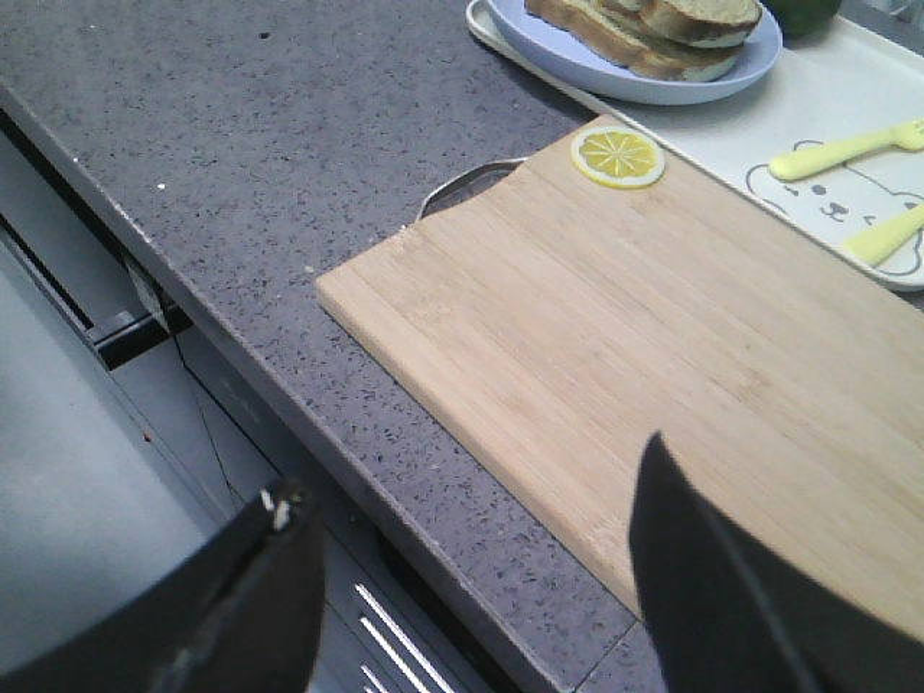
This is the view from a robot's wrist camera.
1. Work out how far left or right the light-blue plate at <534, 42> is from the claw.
4.4cm to the right, roughly.
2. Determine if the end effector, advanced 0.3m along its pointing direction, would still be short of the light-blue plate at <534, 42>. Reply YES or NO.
YES
